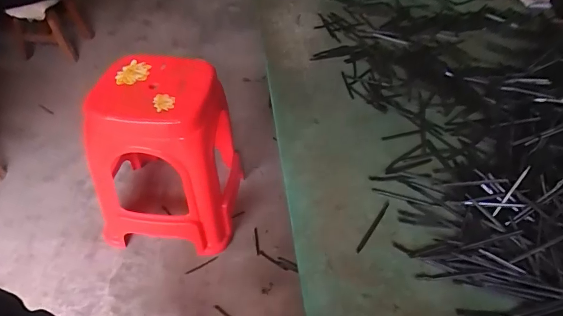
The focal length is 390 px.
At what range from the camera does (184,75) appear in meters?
1.118

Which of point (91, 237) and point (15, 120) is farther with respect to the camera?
point (15, 120)

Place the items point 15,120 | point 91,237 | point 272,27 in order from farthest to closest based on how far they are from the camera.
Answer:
point 15,120
point 91,237
point 272,27

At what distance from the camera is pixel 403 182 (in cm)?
60.5

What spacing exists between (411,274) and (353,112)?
1.054ft

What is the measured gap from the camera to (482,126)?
2.252ft

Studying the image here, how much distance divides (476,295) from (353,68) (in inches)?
20.05

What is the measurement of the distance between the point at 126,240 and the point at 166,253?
0.420 ft

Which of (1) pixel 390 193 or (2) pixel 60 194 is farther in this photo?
(2) pixel 60 194

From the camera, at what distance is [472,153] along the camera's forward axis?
653 millimetres

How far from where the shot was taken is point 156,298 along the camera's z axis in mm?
1049

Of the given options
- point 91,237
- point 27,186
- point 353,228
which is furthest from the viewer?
point 27,186

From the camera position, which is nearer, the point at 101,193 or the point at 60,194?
the point at 101,193

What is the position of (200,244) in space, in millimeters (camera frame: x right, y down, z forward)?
(-243, 260, 1173)

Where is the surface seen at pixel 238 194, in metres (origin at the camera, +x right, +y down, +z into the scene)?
(-0.150, 0.125, 1.355)

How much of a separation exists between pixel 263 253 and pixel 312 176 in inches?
25.51

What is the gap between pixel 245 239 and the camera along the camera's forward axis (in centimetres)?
123.5

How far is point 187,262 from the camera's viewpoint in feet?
3.825

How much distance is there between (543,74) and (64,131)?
153.4 centimetres

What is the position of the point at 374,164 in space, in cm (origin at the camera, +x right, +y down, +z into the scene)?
(14.9, 1.0, 62.7)

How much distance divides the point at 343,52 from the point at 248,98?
0.771 m

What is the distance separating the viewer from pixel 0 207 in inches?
48.00

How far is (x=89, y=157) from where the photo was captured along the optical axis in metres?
1.056
